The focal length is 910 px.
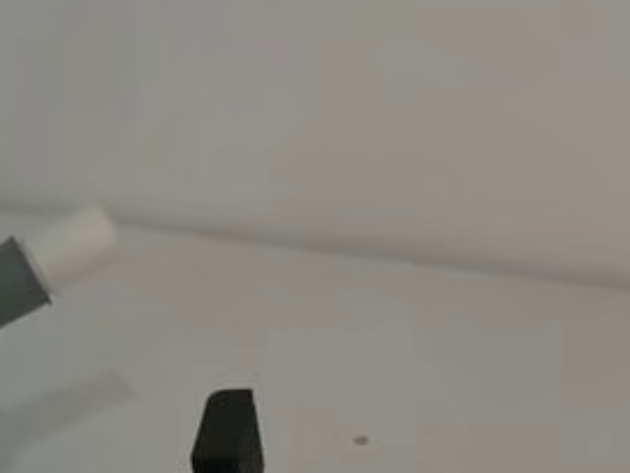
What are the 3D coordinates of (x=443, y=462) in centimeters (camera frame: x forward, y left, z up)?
(37.3, -5.4, -9.5)

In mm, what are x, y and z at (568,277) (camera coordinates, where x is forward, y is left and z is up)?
(483, -138, -22)

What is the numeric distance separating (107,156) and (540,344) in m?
0.269

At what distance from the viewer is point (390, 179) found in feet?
1.606

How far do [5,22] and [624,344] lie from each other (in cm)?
36.9

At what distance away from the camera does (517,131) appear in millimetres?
452

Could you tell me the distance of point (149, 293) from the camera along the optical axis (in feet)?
1.592

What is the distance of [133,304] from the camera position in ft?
1.559

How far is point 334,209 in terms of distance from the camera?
1.677 ft

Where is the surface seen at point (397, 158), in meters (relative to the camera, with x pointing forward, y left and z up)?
(0.482, -0.044, 0.040)

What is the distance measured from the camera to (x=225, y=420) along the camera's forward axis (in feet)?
0.537

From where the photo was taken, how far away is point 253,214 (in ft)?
1.743

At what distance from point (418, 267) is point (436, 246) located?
0.051ft

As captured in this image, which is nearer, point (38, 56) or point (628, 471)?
point (628, 471)

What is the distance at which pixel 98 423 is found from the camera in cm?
40.1

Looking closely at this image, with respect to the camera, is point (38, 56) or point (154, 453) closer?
point (154, 453)

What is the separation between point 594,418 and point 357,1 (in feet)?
0.740

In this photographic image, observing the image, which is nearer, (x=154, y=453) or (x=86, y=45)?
(x=154, y=453)

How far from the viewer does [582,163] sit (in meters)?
0.449

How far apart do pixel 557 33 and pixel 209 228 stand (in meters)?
0.232

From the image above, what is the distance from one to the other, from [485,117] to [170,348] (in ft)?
0.629
